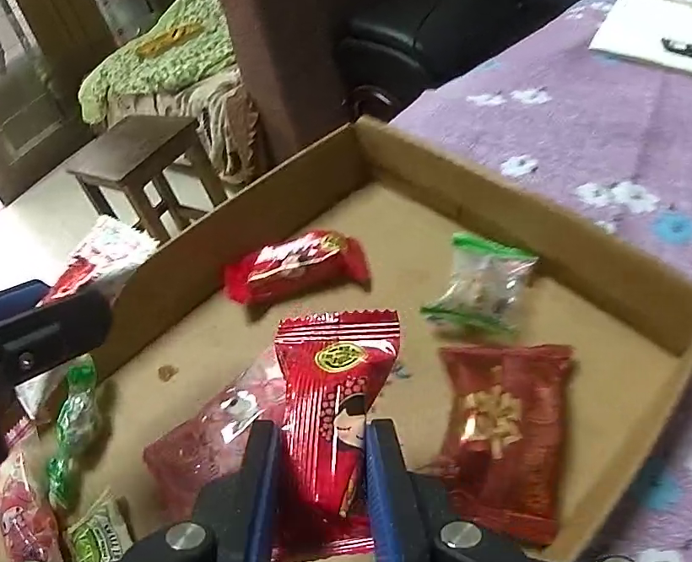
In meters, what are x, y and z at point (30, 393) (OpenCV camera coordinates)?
(-0.102, 0.036, 0.143)

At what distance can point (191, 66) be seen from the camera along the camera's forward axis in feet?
5.164

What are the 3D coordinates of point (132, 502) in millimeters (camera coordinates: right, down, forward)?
(-86, 90, 185)

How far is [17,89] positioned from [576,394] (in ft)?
9.993

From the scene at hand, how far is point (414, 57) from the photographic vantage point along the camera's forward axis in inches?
44.00

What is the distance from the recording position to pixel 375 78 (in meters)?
1.241

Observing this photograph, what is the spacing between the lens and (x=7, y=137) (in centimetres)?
235.5

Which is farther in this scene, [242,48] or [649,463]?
[242,48]

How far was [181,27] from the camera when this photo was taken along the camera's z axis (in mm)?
2083

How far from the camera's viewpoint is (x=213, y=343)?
9.25 inches

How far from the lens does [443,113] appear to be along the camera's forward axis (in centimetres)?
33.1

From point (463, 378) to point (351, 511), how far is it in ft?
0.275

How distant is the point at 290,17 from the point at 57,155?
2.111m

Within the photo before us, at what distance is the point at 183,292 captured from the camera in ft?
0.812

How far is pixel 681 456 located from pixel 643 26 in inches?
15.81

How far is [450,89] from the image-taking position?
35.7 centimetres

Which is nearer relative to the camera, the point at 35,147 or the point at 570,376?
the point at 570,376

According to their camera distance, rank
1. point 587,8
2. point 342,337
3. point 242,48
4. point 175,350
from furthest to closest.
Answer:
point 242,48 > point 587,8 > point 175,350 > point 342,337

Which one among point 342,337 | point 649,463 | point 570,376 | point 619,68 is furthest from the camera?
point 619,68

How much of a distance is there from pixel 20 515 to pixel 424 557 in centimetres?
18.3

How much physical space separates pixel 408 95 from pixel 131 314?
110.2 cm

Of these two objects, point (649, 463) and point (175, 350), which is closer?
point (649, 463)

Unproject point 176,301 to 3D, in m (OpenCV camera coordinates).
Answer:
(-0.083, 0.010, 0.247)
